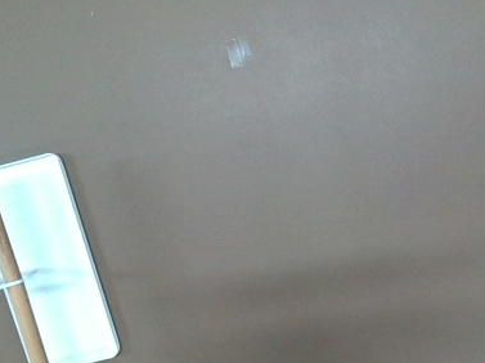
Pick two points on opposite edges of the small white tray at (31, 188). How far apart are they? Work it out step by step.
Actual span ≈ 24.4 cm
Edge pixels: (22, 159), (88, 362)
Span in pixels = √((88 − 22)² + (362 − 159)²) = 213 px
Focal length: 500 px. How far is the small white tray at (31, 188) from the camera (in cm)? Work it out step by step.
Depth = focal length × actual span ÷ span in pixels = 500 × 24.4 ÷ 213 = 57.3 cm
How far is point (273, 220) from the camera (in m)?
0.560
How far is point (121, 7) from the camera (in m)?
0.533
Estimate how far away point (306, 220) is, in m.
0.559
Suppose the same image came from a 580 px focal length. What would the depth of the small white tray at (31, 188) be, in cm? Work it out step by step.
Depth = focal length × actual span ÷ span in pixels = 580 × 24.4 ÷ 213 = 66.4 cm
